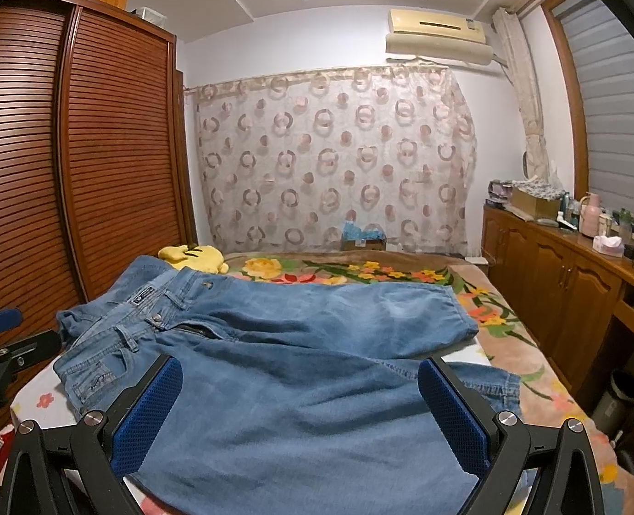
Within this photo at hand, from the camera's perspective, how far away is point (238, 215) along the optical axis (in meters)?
2.434

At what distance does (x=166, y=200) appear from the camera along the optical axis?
136.6 centimetres

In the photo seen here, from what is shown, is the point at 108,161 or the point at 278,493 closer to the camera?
the point at 278,493

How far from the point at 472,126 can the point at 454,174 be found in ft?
1.407

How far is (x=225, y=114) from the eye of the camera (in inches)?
86.18

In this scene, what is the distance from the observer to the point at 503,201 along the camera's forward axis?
172.5cm

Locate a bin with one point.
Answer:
[623, 390]

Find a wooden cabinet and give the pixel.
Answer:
[577, 280]

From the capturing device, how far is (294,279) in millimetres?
1252

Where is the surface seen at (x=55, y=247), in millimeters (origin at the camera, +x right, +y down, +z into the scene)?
(-920, -58, 704)

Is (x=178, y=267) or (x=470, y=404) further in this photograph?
(x=178, y=267)

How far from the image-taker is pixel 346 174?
2.177 metres

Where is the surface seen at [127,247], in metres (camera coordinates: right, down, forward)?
(-0.848, -0.058, 1.090)

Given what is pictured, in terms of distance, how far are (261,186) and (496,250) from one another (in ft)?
6.242

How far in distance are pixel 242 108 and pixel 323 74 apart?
0.731m

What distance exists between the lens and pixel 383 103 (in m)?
1.952

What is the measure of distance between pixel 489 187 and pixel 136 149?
232.5 cm

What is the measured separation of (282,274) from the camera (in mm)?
1313

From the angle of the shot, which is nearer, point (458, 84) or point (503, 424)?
point (503, 424)

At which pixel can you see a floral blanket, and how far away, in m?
(370, 271), 1.335 m
